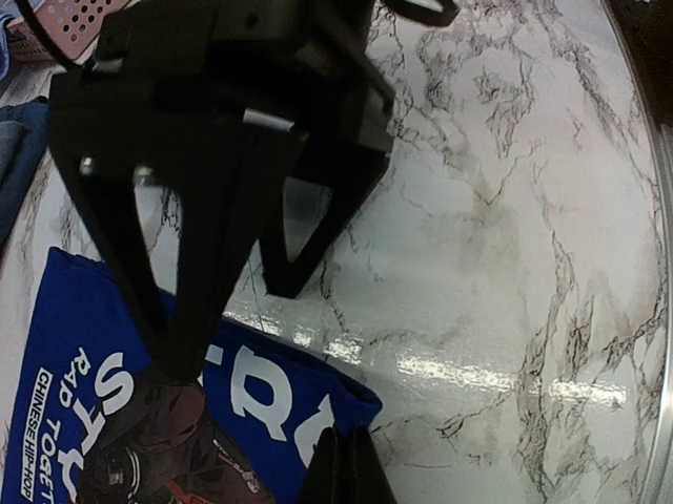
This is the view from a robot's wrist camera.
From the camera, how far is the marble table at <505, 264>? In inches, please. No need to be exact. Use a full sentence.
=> The distance between the lens and the marble table at <505, 264> is 7 in.
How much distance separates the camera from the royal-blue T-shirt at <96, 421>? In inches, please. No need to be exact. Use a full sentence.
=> The royal-blue T-shirt at <96, 421> appears at a camera distance of 6 in.
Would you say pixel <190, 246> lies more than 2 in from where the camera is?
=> Yes.
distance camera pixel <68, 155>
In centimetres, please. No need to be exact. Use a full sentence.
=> Pixel <68, 155> has a depth from the camera of 6 cm.
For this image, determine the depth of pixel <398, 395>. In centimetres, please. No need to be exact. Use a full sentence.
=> The estimated depth of pixel <398, 395> from the camera is 16 cm.
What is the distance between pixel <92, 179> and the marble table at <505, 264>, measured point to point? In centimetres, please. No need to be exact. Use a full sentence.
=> In the real scene, pixel <92, 179> and the marble table at <505, 264> are separated by 17 cm, point to point.
